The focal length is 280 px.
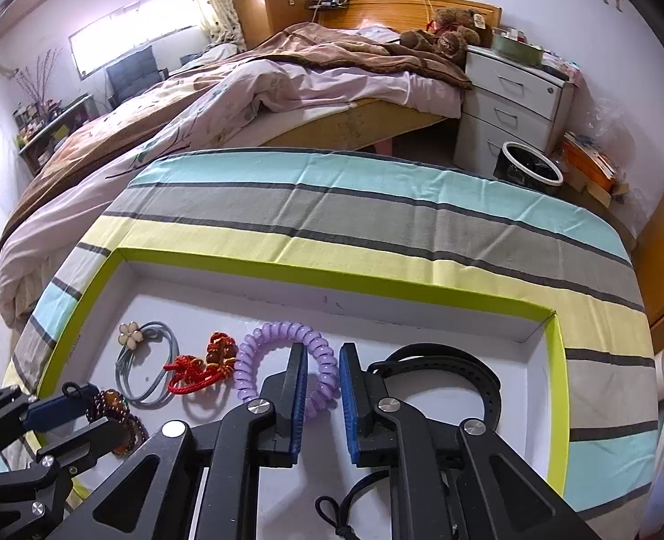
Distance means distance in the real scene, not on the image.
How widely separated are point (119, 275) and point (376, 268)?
0.183 meters

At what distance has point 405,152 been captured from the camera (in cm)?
116.1

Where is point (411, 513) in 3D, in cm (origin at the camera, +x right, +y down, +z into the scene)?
(1.7, 4.9, 3.8)

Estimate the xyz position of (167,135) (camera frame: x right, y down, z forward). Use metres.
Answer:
(-0.339, -0.287, 0.459)

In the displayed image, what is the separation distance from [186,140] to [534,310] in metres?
0.624

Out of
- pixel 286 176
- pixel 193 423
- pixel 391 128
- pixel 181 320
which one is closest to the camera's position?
pixel 193 423

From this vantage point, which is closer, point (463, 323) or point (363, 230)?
point (463, 323)

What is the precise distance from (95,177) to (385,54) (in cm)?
110.4

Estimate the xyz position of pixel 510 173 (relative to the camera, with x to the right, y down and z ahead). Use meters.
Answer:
(0.571, -0.314, 0.718)

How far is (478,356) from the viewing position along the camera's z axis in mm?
126

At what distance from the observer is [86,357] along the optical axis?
0.130m

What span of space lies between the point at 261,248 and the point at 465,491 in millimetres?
177

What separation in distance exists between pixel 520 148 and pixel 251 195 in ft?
3.291

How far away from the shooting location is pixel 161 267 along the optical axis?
0.524 ft

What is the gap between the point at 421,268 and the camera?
6.56 inches

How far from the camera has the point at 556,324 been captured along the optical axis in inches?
3.96

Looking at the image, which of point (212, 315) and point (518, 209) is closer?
point (212, 315)

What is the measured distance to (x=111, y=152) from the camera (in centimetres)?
50.3

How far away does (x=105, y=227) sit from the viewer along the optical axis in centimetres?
22.8

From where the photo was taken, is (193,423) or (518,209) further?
(518,209)

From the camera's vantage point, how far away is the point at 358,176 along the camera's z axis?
227 mm

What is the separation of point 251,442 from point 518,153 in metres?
1.092

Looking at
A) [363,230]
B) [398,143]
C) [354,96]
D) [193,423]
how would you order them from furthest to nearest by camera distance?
[398,143] > [354,96] > [363,230] > [193,423]
